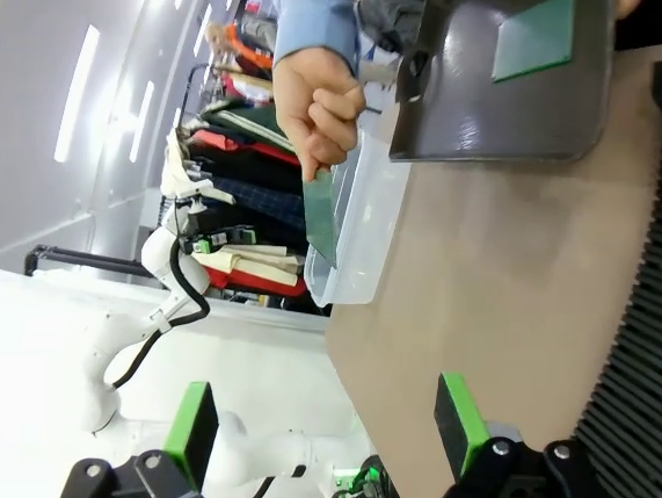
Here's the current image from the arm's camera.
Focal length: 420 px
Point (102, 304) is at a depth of 6ft.
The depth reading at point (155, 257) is 3ft.
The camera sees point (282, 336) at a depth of 7ft.
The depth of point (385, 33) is 6ft.
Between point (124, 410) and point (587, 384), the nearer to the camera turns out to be point (587, 384).
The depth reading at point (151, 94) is 17ft.
